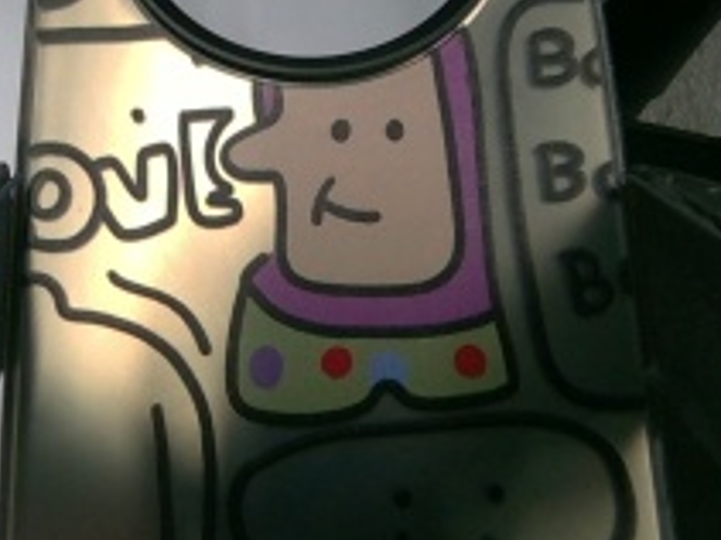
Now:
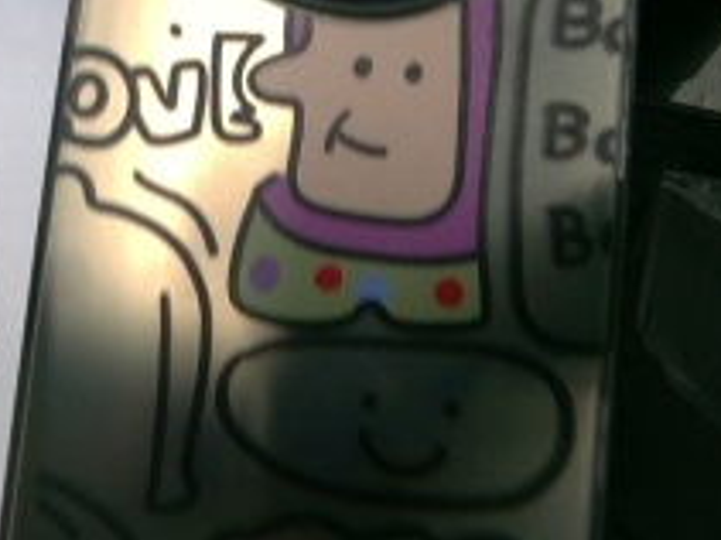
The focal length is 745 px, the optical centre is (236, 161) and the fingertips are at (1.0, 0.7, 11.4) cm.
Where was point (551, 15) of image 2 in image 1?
[524, 56]
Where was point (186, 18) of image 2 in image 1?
[147, 102]
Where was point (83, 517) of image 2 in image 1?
out of view
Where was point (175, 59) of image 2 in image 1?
[141, 145]
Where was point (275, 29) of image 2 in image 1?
[243, 101]
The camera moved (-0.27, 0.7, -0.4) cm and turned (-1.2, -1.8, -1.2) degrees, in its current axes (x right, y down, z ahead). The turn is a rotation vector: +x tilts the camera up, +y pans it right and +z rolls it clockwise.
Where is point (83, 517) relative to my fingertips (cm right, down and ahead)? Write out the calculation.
Same point in image 1: out of view, so can't triangulate
Estimated depth ~ 8.8 cm
Right of the camera = (x - centre x) * depth / focal length = (83 - 236) * 8.8 / 745 = -1.8 cm
Down from the camera = (y - centre y) * depth / focal length = (517 - 161) * 8.8 / 745 = 4.2 cm
From the fingertips = (right, down, depth) - fingertips = (-1.8, 4.2, 8.8) - (1.0, 0.7, 11.4) = (-2.8, 3.5, -2.6) cm
Between the fingers? no
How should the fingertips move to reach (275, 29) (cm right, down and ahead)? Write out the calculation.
Same point in image 1: (243, 101)
Lens distortion: small
With the camera's turn undone = (243, 101) rotated by (1.2, 1.8, 1.2) degrees = (268, 86)
Disparity in y = 86 - 29 = 57 px
Pixels from centre = 86 - 161 = -75 px
Depth = (focal length * move down - pixels from centre * move ahead) / disparity = (745 * 0.7 - (-75) * (-0.4)) / 57 = (521.5 - 30) / 57 = 491.5 / 57 = 8.6 cm
Right of the camera = (x - centre x) * depth / focal length = (275 - 236) * 8.6 / 745 = 0.5 cm
Down from the camera = (y - centre y) * depth / focal length = (29 - 161) * 8.6 / 745 = -1.5 cm
From the fingertips = (right, down, depth) - fingertips = (0.5, -1.5, 8.6) - (1.0, 0.7, 11.4) = (-0.5, -2.2, -2.8) cm
Between the fingers? no
